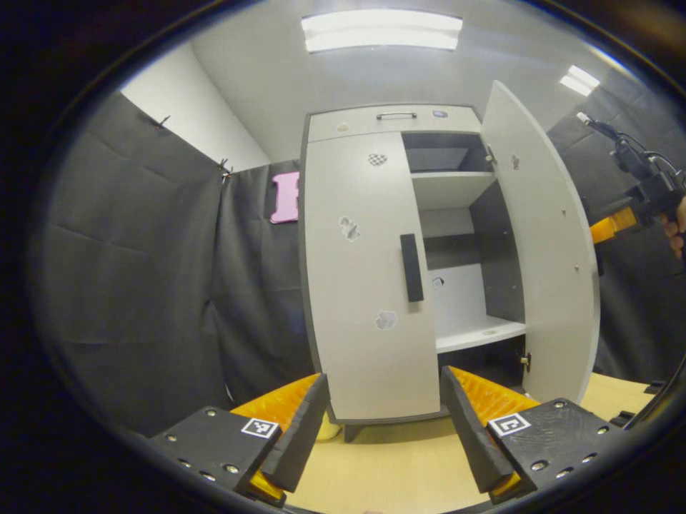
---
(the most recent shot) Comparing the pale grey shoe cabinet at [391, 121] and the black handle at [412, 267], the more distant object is the pale grey shoe cabinet.
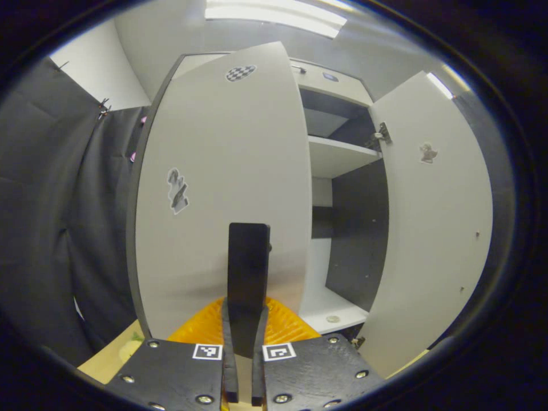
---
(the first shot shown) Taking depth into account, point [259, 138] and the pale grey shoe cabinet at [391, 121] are 245.2 centimetres apart.
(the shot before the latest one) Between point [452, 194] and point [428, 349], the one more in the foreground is point [428, 349].
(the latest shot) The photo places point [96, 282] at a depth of 50.0 centimetres.
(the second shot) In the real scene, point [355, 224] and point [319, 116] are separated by 37.6 centimetres, point to point.
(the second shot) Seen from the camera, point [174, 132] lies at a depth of 24.3 centimetres.
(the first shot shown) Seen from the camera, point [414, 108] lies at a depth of 53.5 centimetres.
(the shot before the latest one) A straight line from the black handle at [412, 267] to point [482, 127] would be 50.4 centimetres long.
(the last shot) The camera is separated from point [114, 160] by 63.2 centimetres.
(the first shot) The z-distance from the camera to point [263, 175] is 119.8 centimetres.
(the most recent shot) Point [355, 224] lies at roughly 49.9 centimetres from the camera.
